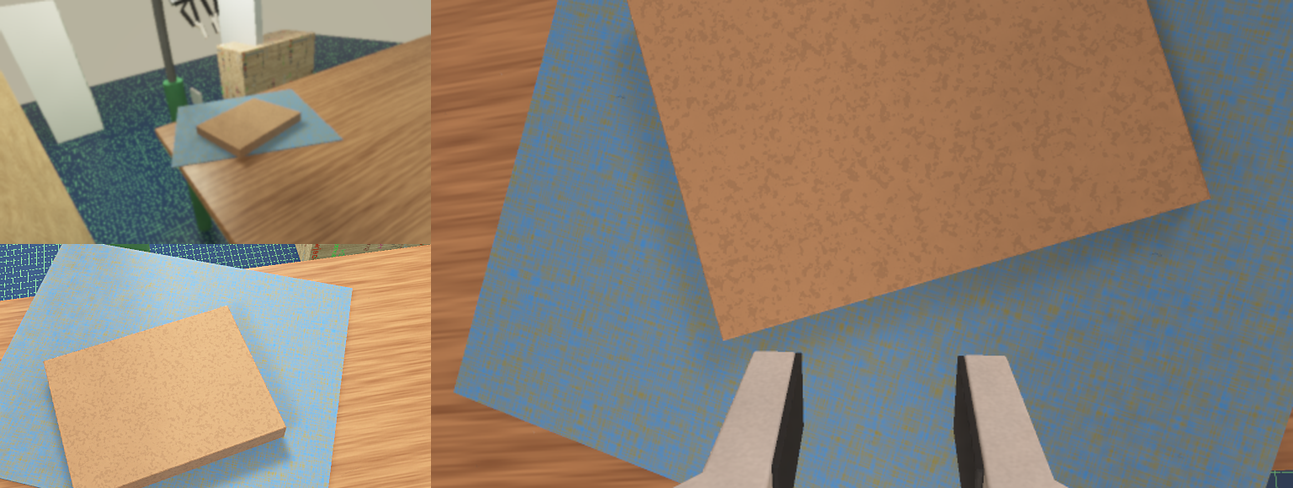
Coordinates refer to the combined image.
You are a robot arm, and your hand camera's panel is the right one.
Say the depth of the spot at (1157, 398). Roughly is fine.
359 mm
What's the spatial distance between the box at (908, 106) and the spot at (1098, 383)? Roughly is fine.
157 mm
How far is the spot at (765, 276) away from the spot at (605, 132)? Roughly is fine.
127 mm
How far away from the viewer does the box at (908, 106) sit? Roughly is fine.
354 mm
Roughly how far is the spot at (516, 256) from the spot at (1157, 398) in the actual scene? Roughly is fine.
340 mm
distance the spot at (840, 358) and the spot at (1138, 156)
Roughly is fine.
172 mm
